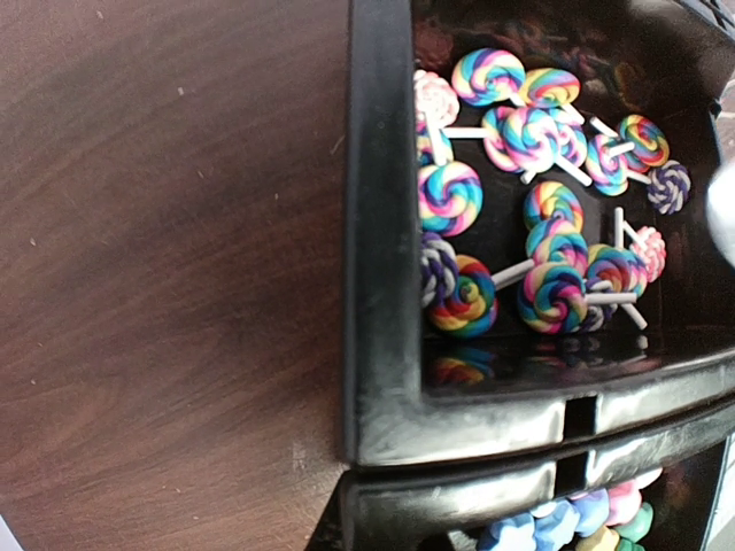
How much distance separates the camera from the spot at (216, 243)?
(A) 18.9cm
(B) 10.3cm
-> (A) 18.9cm
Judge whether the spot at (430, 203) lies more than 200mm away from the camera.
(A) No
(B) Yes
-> (A) No
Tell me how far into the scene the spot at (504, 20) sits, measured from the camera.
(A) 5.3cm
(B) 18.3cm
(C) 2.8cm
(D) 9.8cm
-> (D) 9.8cm
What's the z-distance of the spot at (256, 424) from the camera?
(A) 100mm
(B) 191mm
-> (B) 191mm
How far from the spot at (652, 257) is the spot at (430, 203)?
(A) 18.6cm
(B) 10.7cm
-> (B) 10.7cm
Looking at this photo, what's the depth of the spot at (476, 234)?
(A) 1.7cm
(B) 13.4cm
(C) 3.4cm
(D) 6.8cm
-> (B) 13.4cm
